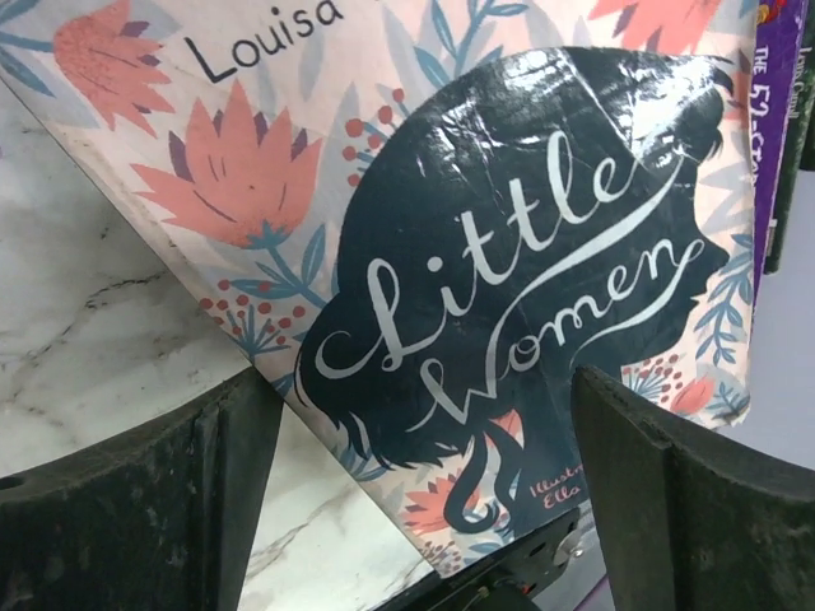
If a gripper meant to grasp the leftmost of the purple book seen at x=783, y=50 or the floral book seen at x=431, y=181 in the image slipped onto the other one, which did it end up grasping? the purple book
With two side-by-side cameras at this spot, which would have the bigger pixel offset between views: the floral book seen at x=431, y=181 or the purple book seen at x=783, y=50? the floral book
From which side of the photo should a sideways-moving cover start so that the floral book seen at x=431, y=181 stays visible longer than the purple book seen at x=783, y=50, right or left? right
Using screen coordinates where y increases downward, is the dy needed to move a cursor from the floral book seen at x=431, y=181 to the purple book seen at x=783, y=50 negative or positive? negative
